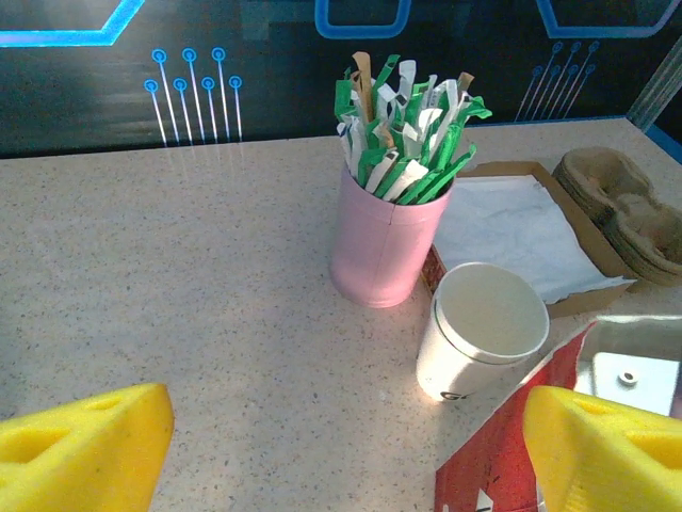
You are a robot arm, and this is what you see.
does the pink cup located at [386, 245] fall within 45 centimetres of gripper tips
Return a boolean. True
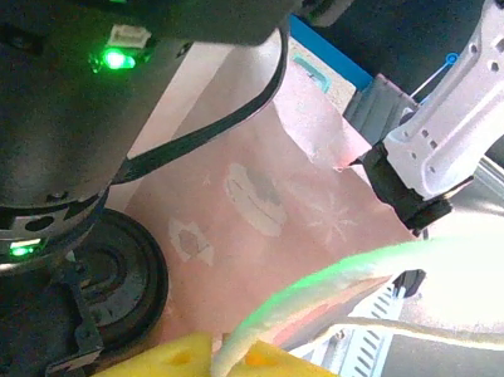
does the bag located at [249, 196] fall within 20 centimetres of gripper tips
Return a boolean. True
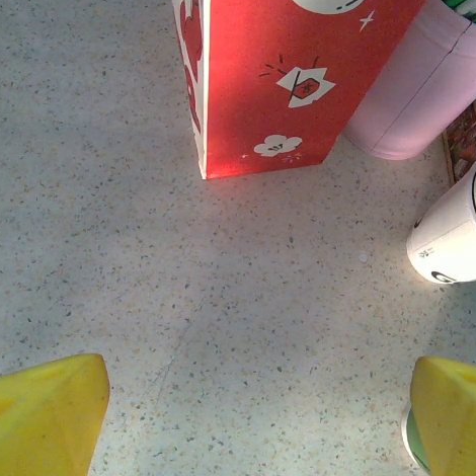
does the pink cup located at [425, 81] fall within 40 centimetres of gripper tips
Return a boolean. True
